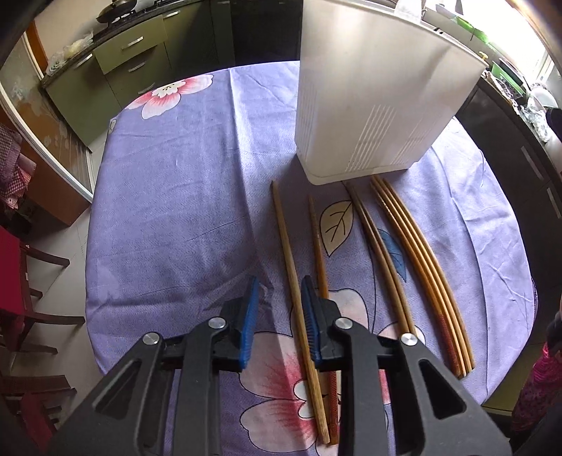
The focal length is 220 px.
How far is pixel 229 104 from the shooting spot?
23.9cm

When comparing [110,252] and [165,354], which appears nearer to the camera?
[165,354]

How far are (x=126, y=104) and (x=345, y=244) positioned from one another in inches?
69.79

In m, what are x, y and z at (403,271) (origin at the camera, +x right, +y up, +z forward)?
(0.110, -0.036, 0.166)

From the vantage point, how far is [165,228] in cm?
17.6

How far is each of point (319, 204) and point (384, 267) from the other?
0.079 meters

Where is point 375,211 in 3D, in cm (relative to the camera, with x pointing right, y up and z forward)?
(8.9, 1.7, 18.6)

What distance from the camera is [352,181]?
0.196 m

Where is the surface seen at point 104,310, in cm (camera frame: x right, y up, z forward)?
(-16.7, -7.7, 14.4)

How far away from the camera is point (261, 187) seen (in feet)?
0.629

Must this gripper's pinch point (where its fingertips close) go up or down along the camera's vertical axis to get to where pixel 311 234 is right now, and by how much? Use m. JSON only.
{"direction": "up", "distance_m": 0.031}

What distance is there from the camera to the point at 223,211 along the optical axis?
184mm

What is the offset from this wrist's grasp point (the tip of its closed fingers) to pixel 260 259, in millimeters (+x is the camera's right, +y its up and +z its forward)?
(-15, 12, 37)

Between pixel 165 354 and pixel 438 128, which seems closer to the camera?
pixel 165 354

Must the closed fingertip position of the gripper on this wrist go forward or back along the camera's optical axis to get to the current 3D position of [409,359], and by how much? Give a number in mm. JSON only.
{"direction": "back", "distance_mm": 76}

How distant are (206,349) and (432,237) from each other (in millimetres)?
216

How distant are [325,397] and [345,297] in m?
0.086

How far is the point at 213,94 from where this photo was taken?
0.251 m

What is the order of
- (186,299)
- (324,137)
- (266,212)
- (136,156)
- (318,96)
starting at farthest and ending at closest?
(136,156) > (266,212) > (186,299) > (324,137) > (318,96)

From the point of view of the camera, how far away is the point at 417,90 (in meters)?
0.095

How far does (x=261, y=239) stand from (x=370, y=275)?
94 mm

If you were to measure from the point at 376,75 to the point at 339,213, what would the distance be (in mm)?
121

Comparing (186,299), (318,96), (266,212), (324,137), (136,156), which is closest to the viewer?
(318,96)

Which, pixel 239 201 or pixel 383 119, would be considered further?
pixel 239 201

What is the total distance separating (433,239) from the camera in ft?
0.583

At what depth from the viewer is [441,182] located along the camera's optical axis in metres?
0.199

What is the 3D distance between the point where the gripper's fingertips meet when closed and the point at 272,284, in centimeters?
3.1
